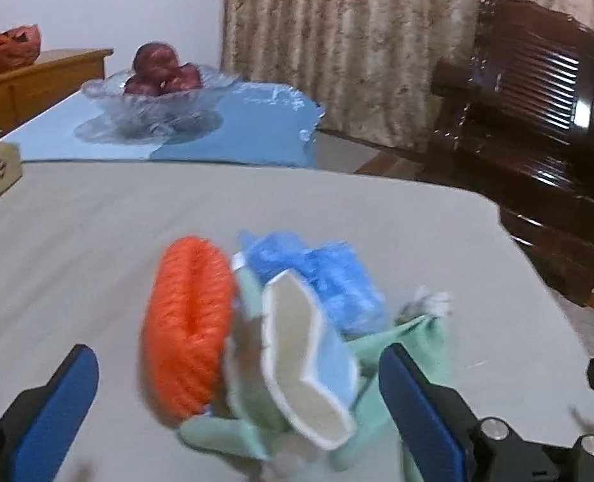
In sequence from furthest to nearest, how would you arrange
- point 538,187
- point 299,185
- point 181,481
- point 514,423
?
1. point 538,187
2. point 299,185
3. point 514,423
4. point 181,481

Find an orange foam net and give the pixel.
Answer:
[184,333]

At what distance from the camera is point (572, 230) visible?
110.5 centimetres

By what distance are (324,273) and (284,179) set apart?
246 mm

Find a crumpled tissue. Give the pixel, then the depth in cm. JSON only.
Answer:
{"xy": [429, 305], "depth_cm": 27.5}

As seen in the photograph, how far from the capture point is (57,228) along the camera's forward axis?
1.171ft

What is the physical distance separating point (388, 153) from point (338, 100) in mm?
440

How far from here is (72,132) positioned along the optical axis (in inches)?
23.92

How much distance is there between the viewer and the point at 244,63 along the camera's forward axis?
2.357 m

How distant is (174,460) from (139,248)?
21.3cm

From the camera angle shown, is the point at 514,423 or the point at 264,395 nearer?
the point at 264,395

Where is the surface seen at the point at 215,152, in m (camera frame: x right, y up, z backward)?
(-0.117, 0.129, -0.551)

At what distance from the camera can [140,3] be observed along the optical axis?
1.630 m

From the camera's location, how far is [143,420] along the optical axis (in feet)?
0.670

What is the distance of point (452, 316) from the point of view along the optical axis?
1.034ft

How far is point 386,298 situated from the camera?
0.325 metres

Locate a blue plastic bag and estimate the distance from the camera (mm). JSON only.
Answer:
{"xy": [319, 276], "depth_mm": 271}

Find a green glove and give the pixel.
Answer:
(411, 342)

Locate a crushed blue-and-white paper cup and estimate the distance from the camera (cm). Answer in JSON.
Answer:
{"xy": [306, 372], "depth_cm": 17.0}

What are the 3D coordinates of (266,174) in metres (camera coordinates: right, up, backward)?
(-0.039, 0.086, -0.501)

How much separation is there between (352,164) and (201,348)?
5.952ft

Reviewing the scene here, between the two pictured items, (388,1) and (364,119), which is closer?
(388,1)
